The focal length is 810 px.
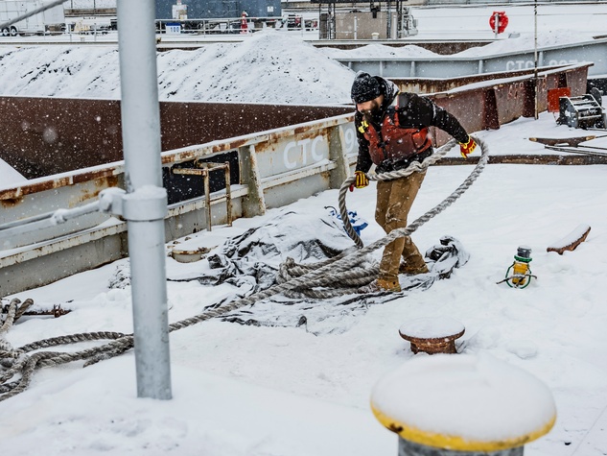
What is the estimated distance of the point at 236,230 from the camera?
8.62 m

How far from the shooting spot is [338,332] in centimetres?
557

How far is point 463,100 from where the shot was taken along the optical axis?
47.0ft

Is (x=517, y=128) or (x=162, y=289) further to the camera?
(x=517, y=128)

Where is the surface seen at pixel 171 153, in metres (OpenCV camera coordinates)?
(-1.32, -0.74, 8.04)

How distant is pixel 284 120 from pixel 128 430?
387 inches

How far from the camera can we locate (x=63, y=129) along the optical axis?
1334 centimetres

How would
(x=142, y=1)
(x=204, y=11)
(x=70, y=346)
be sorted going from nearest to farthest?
(x=142, y=1) → (x=70, y=346) → (x=204, y=11)

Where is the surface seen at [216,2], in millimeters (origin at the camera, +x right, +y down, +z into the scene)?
(-4885, -12613, 45357)

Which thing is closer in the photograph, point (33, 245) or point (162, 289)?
point (162, 289)

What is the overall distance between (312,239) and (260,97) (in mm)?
12533

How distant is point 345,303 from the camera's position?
6141 millimetres

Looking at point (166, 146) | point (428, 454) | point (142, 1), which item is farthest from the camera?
point (166, 146)

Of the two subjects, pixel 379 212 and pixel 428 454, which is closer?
pixel 428 454

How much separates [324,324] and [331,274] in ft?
1.85

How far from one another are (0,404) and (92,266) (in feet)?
15.6

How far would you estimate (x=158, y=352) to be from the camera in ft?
8.74

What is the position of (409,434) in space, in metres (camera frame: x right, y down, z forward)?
(0.23, 0.44, 1.74)

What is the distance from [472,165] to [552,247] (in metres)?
5.15

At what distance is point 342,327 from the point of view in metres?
5.63

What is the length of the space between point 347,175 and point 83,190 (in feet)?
13.6

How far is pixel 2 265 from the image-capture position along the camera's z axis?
6722 mm

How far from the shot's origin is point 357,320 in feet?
19.0
